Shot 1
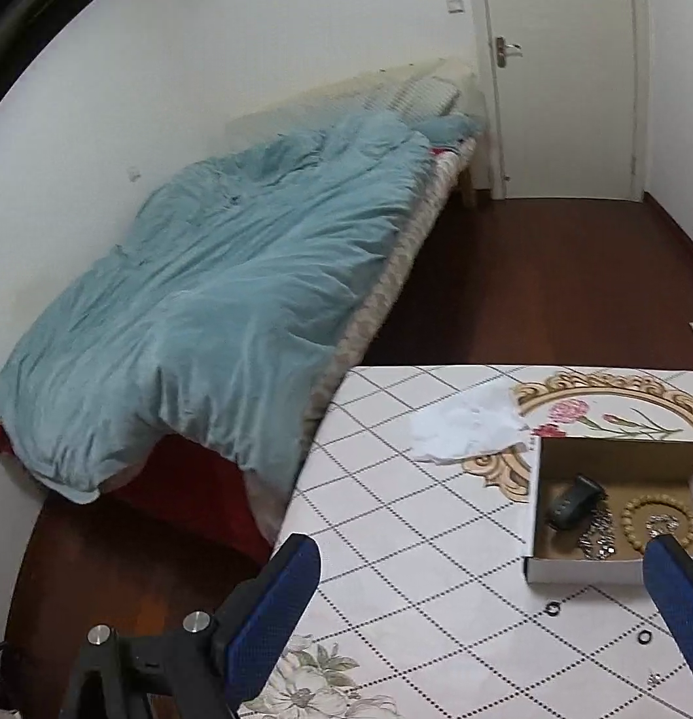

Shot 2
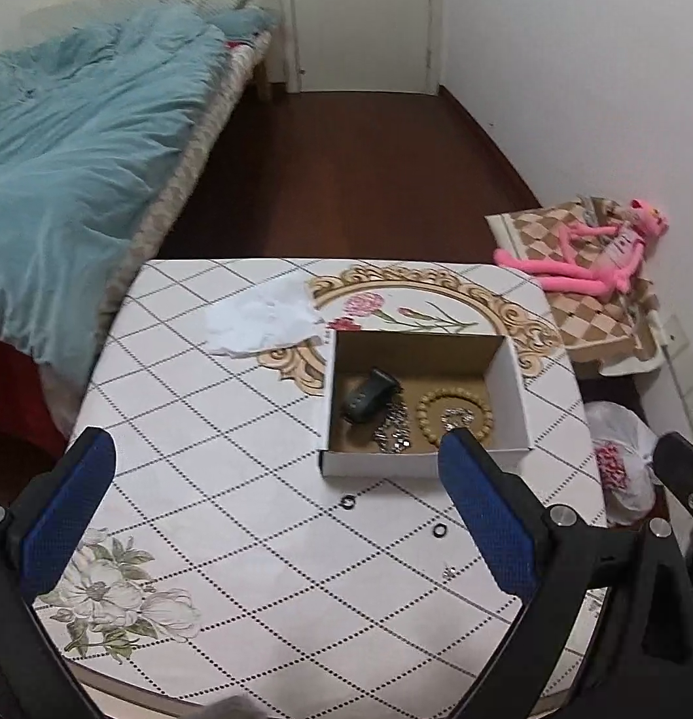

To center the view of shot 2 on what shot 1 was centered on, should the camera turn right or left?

Left.

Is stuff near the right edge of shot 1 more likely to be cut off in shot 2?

No.

